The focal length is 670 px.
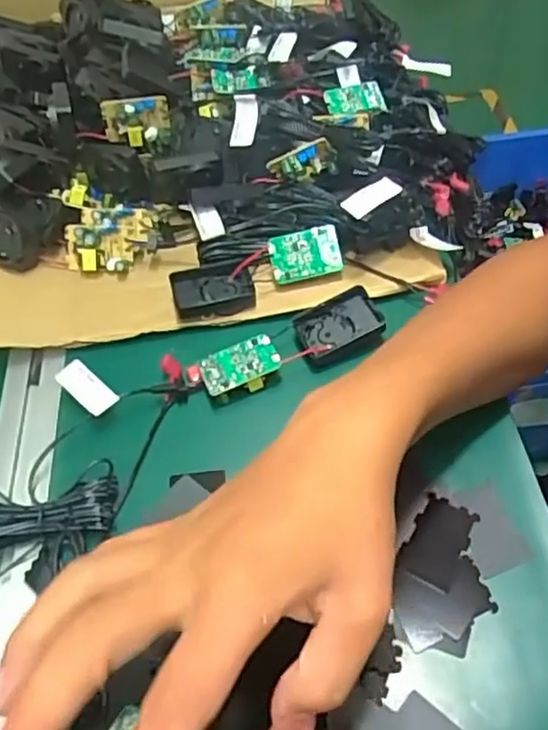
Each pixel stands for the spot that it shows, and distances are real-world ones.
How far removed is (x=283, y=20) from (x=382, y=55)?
0.329 ft

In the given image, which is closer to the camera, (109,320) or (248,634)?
(248,634)

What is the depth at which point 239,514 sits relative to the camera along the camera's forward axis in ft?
0.914

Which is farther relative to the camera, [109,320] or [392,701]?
[109,320]

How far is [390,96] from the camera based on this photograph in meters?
0.577

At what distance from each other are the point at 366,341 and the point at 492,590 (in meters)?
0.180

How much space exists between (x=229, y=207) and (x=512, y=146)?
90.6 centimetres

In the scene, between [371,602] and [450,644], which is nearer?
[371,602]

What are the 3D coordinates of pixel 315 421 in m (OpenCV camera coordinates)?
(0.020, 0.025, 0.309)

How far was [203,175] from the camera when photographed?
0.537m

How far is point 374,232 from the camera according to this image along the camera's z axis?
507 mm

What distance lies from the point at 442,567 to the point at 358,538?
0.124 meters

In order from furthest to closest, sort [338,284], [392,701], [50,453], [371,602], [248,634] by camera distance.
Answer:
[338,284] → [50,453] → [392,701] → [371,602] → [248,634]

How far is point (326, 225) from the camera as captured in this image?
49.6cm

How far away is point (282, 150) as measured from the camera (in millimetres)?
535

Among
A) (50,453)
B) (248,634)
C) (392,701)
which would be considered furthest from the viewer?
(50,453)

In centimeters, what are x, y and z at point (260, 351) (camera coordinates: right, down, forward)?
(-0.8, -1.0, 46.4)

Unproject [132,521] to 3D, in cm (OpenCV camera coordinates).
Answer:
(-8.4, 9.3, 41.9)

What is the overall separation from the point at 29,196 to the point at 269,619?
404mm

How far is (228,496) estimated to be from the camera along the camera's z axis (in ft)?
0.962

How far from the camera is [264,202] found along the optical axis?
521mm

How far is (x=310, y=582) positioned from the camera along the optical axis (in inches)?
10.27

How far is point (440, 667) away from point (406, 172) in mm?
358
